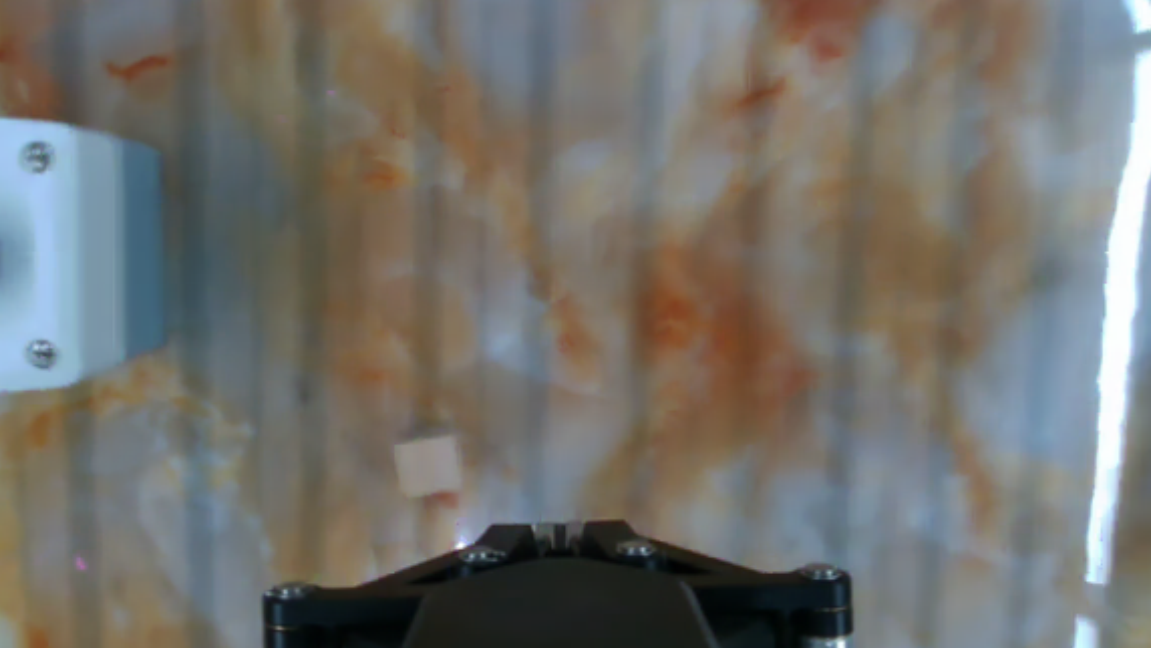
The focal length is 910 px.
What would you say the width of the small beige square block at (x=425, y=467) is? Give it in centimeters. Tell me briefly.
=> About 2.5 centimeters.
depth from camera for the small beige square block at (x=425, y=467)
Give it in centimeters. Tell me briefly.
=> Roughly 35.8 centimeters from the viewpoint.
